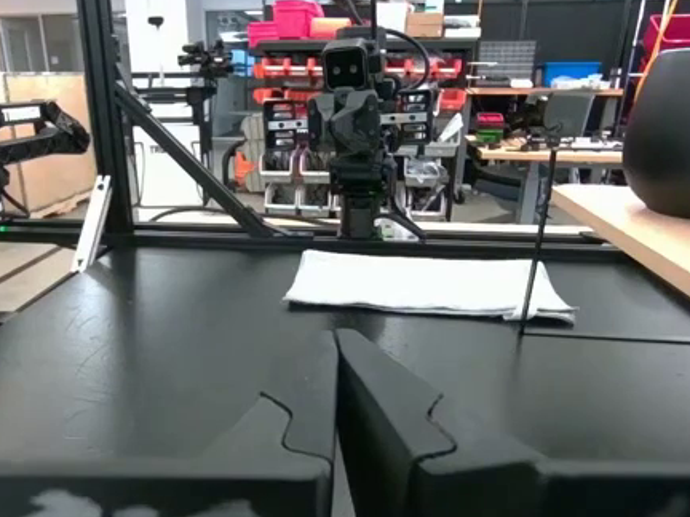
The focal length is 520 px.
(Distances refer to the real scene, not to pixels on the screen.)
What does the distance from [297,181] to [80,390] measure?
81.90 inches

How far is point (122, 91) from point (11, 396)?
0.453 meters

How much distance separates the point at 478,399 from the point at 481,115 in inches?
97.99

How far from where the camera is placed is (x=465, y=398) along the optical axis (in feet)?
1.397

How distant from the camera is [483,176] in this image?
288.3cm

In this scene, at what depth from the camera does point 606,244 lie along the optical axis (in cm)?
76.7

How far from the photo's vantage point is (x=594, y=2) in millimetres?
3887

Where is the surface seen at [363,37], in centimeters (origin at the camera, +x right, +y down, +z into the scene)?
(2.0, -26.1, 61.5)

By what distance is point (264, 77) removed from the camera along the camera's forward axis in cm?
236.4

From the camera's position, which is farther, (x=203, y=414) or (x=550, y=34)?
(x=550, y=34)

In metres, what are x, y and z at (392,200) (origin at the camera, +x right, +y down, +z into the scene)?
(0.065, -0.084, 0.760)

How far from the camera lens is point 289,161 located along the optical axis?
2415 mm

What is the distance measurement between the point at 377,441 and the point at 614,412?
409mm

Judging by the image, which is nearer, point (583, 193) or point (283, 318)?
point (583, 193)

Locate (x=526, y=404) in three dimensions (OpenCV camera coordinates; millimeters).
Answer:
(140, 115, 423)

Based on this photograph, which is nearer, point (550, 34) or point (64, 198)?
point (64, 198)

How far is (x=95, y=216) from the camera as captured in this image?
0.693m

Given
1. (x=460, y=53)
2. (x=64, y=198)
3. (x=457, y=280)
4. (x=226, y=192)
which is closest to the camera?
(x=457, y=280)

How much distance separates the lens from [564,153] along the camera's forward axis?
235.5cm

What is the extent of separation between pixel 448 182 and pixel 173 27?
225.5cm

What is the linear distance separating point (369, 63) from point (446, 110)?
5.878 feet

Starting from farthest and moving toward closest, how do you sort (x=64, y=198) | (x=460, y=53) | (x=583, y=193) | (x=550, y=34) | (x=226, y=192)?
(x=550, y=34) → (x=64, y=198) → (x=460, y=53) → (x=226, y=192) → (x=583, y=193)

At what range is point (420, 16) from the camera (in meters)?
2.065
